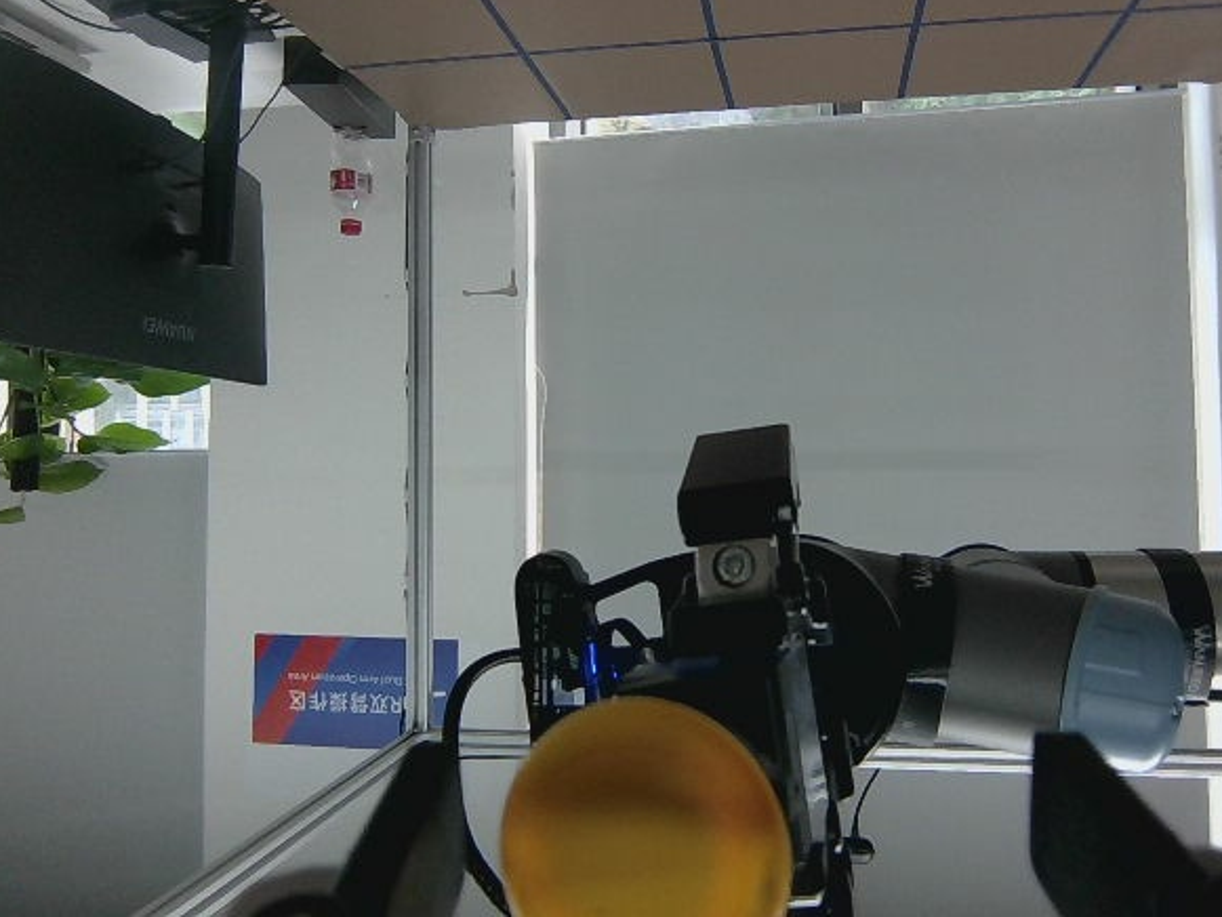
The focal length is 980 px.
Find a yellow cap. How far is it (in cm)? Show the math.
Location: (644, 812)
Opposite edges: (505, 806), (779, 806)
Apparent size = 779 - 505 = 274 px
Actual size ≈ 3.5 cm
Depth = focal length × actual size / apparent size = 980 × 3.5 / 274 = 12.5 cm
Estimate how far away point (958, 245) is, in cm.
248.9
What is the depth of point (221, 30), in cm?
118.2
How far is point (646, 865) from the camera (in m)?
0.118
